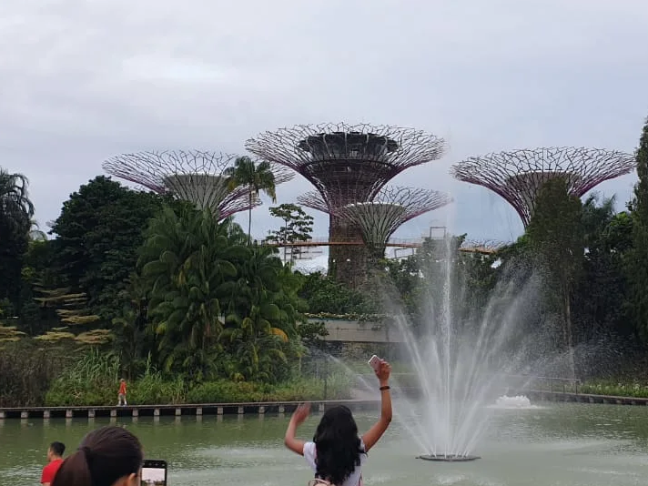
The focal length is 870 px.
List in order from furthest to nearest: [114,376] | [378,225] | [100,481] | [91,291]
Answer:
1. [378,225]
2. [91,291]
3. [114,376]
4. [100,481]

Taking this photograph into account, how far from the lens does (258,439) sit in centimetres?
2298

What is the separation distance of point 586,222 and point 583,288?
255 inches

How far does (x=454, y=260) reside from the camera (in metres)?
47.4

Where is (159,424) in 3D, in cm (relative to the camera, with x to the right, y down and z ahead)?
(-508, 565, 2777)

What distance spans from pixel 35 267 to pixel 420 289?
76.4ft

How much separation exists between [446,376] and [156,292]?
1684 centimetres

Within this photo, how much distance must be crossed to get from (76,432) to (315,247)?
41008mm

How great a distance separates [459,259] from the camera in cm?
4944

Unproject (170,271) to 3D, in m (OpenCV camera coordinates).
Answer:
(-6.20, 1.16, 36.19)

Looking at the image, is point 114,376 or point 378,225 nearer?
point 114,376

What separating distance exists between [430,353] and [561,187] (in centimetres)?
2399

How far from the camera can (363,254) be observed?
62657 millimetres

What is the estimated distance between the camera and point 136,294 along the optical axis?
126 ft

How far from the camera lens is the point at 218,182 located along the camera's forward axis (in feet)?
200

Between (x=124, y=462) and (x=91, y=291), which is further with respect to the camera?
(x=91, y=291)

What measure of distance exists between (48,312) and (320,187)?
21.2m

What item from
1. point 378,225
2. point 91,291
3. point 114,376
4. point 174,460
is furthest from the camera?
point 378,225

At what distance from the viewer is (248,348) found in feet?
115

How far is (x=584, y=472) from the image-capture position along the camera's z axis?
15571mm

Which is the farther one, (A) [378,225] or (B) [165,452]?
(A) [378,225]

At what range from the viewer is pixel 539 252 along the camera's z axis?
147 feet

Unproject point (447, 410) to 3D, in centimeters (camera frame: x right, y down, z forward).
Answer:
(295, 401, 2070)
